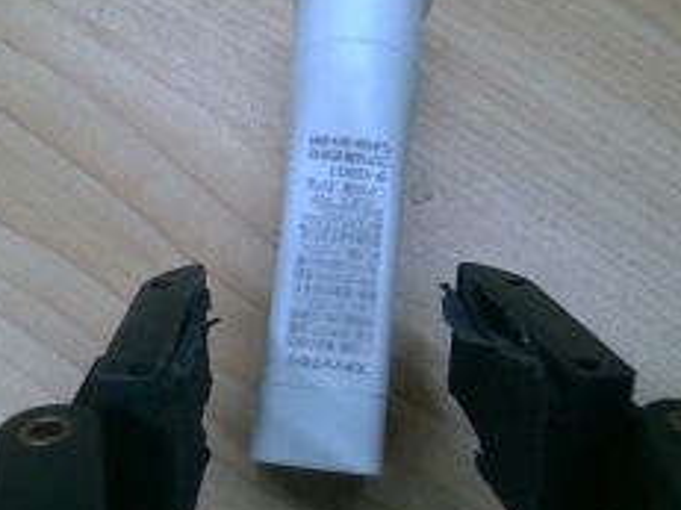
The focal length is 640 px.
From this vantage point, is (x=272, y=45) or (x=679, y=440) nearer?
(x=679, y=440)

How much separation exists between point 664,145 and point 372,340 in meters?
0.079

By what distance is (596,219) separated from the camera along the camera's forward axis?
0.131m

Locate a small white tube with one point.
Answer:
[340, 196]

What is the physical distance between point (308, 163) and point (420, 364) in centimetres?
4.3

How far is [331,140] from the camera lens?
0.106m

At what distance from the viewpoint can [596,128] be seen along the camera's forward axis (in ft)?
0.449

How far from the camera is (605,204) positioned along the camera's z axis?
13.2cm

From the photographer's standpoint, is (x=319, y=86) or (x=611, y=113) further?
(x=611, y=113)

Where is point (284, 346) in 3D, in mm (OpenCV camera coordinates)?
(-9, 14, 97)

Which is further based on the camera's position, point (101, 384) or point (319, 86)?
point (319, 86)

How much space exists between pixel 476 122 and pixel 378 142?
0.120 ft

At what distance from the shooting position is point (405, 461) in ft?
0.374

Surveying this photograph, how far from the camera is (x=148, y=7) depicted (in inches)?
5.43

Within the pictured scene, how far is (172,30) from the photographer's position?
5.38 inches

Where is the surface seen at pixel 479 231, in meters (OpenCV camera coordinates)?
(0.027, -0.005, 0.128)

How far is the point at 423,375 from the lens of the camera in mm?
119

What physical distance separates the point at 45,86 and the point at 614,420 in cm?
12.1
